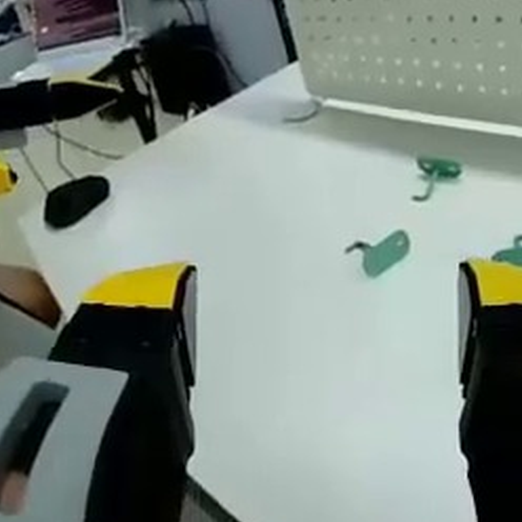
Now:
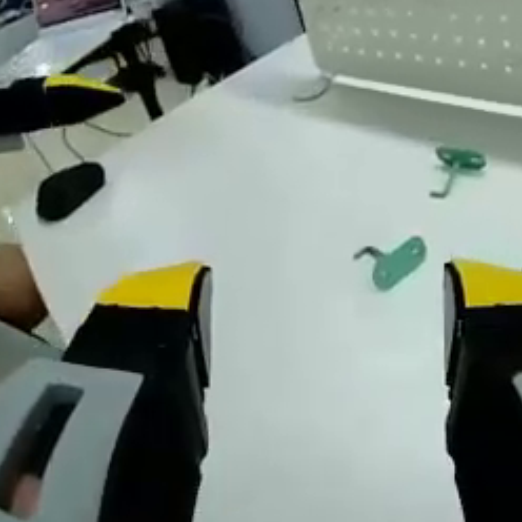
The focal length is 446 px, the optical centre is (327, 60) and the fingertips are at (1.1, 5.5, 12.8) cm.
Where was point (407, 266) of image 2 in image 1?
[393, 257]
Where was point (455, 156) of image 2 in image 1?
[434, 166]
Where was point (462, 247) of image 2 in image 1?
[440, 241]
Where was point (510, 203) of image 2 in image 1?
[484, 203]
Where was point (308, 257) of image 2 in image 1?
[300, 254]
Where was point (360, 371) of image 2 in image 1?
[353, 346]
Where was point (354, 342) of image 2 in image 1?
[348, 325]
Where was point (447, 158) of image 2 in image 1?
[427, 168]
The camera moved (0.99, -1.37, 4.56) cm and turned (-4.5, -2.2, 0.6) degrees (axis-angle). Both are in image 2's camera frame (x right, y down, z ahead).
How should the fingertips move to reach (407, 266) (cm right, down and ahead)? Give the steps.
In image 1: (393, 257)
Lens distortion: large, but it has little effect on this depth
Corrected for the turn = (393, 257) rotated by (4.5, 2.2, -0.6) degrees = (410, 217)
Shift in y = 217 - 266 = -49 px
Pixels from centre = 217 - 60 = 157 px
Depth = (focal length * move down - pixels from centre * move ahead) / shift = (446 * (-1.37) - 157 * 4.56) / (-49) = (-611.02 - 715.92) / (-49) = -1326.94 / (-49) = 27.1 cm
Right of the camera ~ 5.3 cm
Down from the camera ~ 13.8 cm
From the fingertips = (right, down, depth) - fingertips = (5.3, 13.8, 27.1) - (1.1, 5.5, 12.8) = (4.2, 8.3, 14.3) cm
Between the fingers? no
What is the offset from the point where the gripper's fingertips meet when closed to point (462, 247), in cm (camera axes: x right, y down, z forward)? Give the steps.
In image 1: (440, 241)
Lens distortion: large, but it has little effect on this depth
Corrected for the turn = (440, 241) rotated by (4.5, 2.2, -0.6) degrees = (457, 202)
Shift in y = 202 - 247 = -45 px
Pixels from centre = 202 - 60 = 142 px
Depth = (focal length * move down - pixels from centre * move ahead) / shift = (446 * (-1.37) - 142 * 4.56) / (-45) = (-611.02 - 647.52) / (-45) = -1258.54 / (-45) = 28.0 cm
Right of the camera ~ 9.3 cm
Down from the camera ~ 13.0 cm
From the fingertips = (right, down, depth) - fingertips = (9.3, 13.0, 28.0) - (1.1, 5.5, 12.8) = (8.2, 7.5, 15.2) cm
Between the fingers? no
